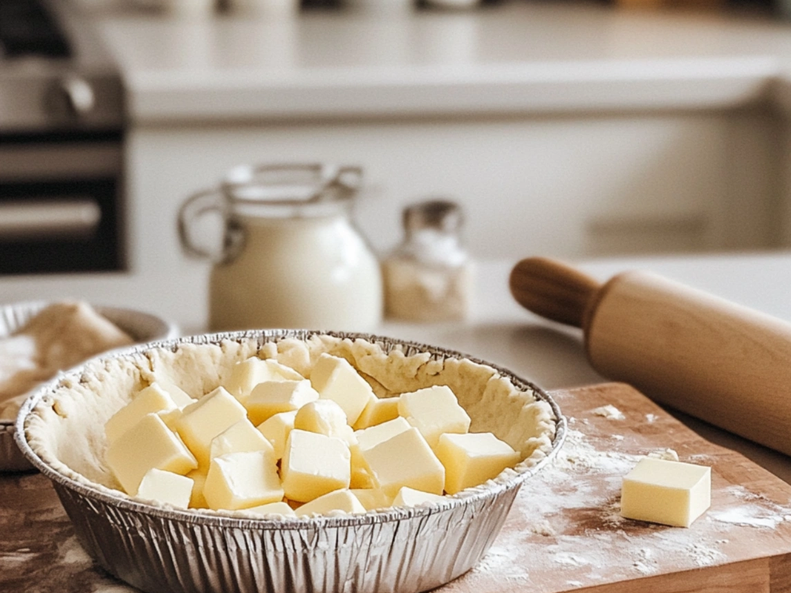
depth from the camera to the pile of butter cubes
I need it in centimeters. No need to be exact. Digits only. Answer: 90
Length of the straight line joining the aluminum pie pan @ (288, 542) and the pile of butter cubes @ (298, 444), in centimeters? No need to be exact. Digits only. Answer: 6
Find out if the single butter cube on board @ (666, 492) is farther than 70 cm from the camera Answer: yes
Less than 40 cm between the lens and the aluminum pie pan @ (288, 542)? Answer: no
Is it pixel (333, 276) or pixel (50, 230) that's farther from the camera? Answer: pixel (50, 230)
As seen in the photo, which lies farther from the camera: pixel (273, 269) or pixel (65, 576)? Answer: pixel (273, 269)
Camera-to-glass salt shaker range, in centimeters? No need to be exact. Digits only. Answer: 126
